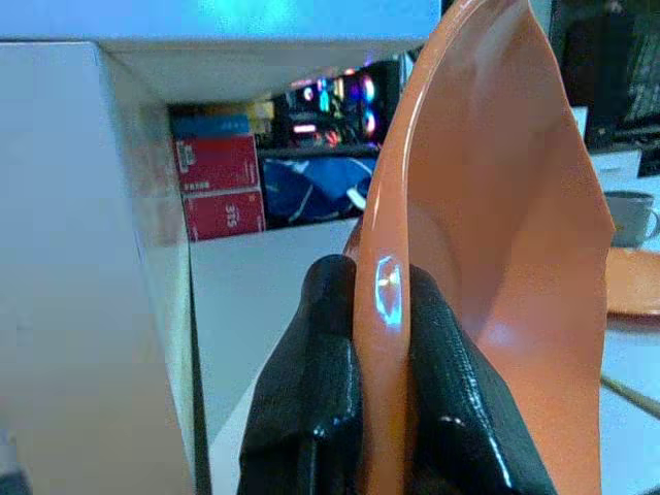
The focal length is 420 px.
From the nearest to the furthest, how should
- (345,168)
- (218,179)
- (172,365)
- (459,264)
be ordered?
(459,264)
(172,365)
(218,179)
(345,168)

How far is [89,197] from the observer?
0.755 ft

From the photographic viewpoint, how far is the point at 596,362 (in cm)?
19.4

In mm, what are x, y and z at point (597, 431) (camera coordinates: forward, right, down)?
(182, 115, 81)

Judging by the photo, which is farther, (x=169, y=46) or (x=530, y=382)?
(x=169, y=46)

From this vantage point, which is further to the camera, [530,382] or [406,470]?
[530,382]

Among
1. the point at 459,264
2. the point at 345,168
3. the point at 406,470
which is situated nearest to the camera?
the point at 406,470

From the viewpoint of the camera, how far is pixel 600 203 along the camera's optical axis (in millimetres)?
192

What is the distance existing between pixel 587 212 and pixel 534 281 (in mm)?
40

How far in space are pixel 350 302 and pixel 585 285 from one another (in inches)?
6.85

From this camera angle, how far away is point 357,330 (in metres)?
0.066

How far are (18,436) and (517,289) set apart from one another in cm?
30.8

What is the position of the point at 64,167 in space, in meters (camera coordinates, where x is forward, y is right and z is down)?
(0.222, -0.146, -0.043)

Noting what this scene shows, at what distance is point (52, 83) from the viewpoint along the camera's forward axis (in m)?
0.210

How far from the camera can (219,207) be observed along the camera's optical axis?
0.835 m

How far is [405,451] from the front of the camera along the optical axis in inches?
2.39

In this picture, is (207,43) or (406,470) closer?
(406,470)

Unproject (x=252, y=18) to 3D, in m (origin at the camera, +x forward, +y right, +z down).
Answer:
(0.225, -0.045, -0.125)

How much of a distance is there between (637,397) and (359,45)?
1.173ft

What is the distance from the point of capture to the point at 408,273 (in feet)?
0.231

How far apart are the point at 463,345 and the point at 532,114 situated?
0.140 metres

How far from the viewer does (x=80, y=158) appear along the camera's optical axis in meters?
0.223
